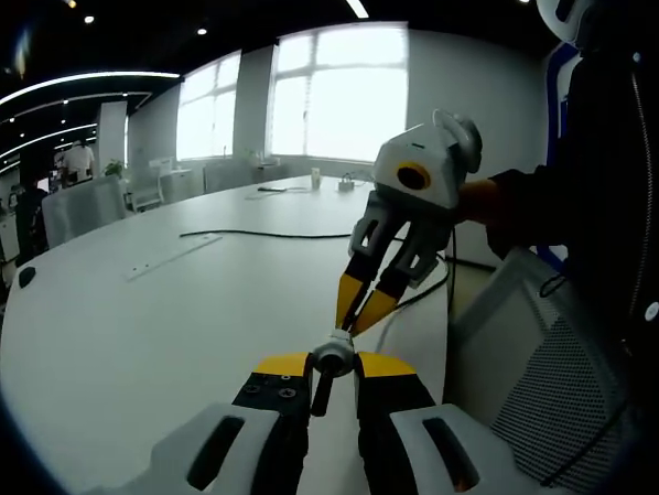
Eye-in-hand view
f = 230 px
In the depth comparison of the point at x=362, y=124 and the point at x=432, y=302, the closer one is the point at x=432, y=302.
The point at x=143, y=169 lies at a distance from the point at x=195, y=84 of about 209 cm.
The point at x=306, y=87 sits 243 cm from the camera.
